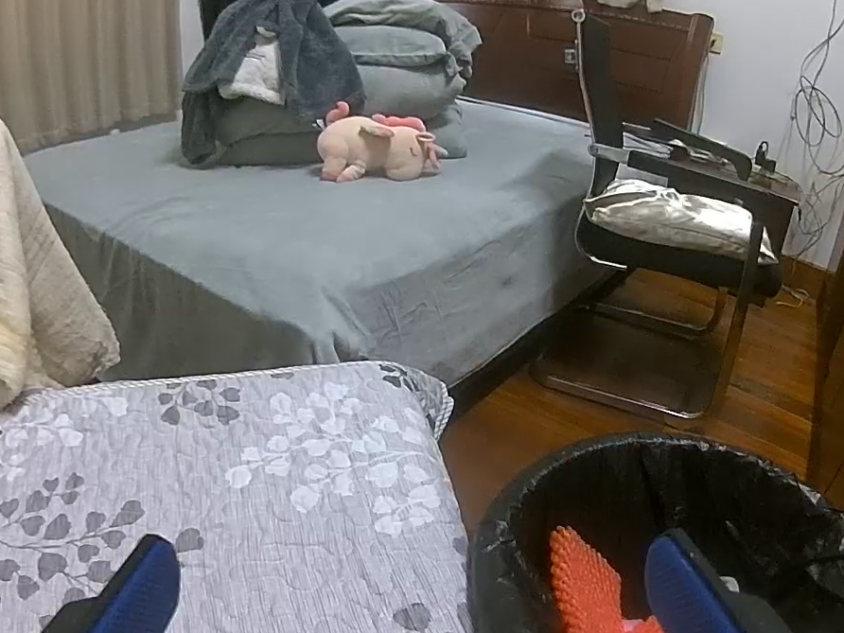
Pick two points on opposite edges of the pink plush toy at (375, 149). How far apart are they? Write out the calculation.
Real span ≈ 30.1 cm
Edge pixels: (319, 136), (439, 165)
Span in the image = √((439 − 319)² + (165 − 136)²) = 123 px
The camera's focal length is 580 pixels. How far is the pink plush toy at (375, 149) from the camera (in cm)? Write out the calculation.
Distance = focal length × real span ÷ span in the image = 580 × 30.1 ÷ 123 = 141.9 cm
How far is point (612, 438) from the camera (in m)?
0.494
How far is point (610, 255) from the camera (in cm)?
122.6
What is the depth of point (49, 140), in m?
2.059
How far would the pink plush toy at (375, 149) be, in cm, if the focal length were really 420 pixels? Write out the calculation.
Distance = focal length × real span ÷ span in the image = 420 × 30.1 ÷ 123 = 102.8 cm
